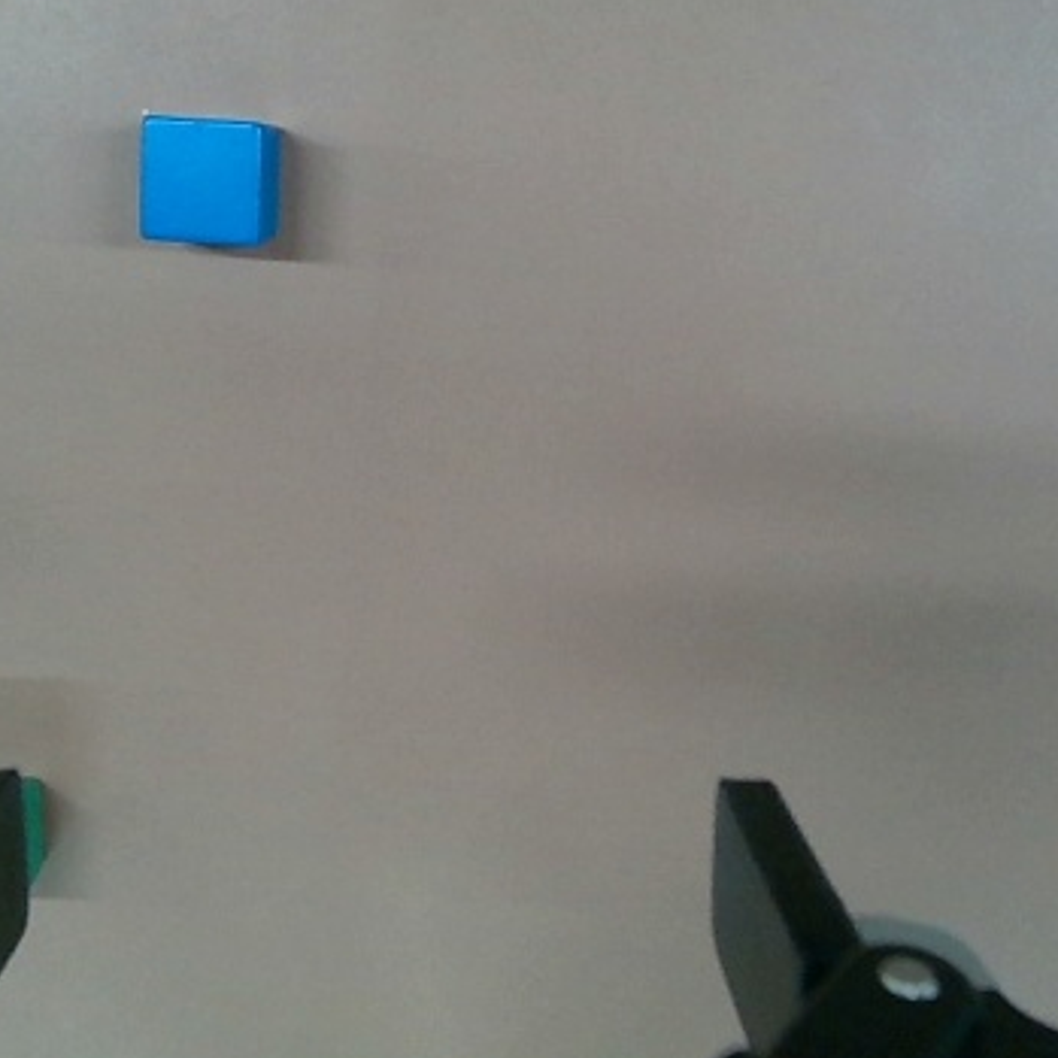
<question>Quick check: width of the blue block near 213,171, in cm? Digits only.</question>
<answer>5.5</answer>
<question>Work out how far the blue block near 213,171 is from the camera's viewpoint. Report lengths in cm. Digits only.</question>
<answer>48.1</answer>
